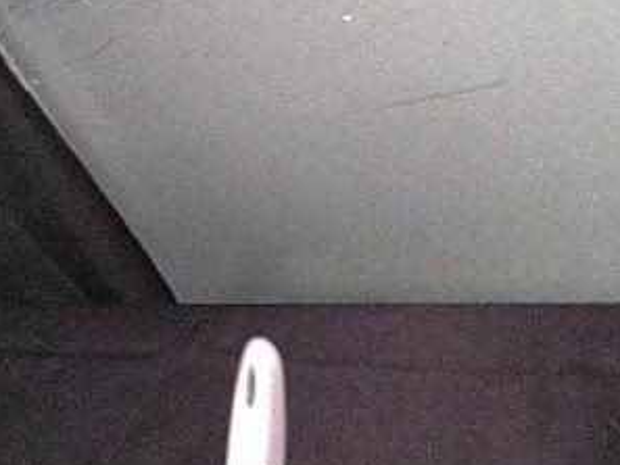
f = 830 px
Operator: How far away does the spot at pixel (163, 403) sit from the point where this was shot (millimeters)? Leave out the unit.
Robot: 464
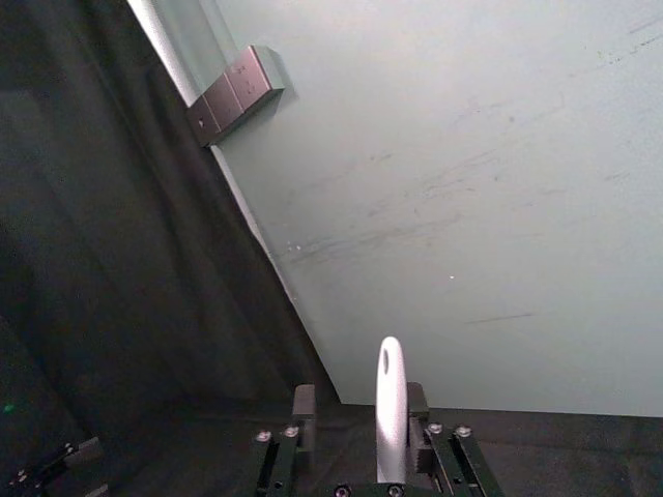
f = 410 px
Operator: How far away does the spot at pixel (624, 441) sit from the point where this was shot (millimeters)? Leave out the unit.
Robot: 303
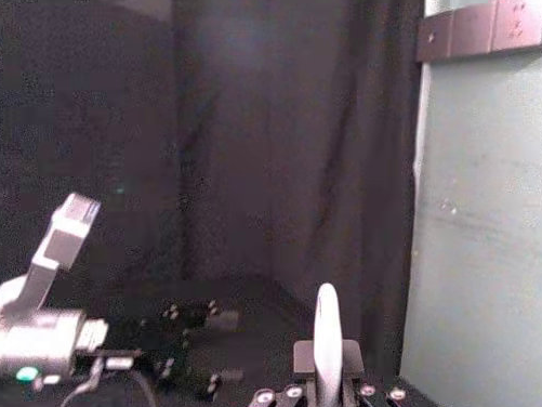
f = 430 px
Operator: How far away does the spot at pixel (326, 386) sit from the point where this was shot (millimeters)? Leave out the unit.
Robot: 142
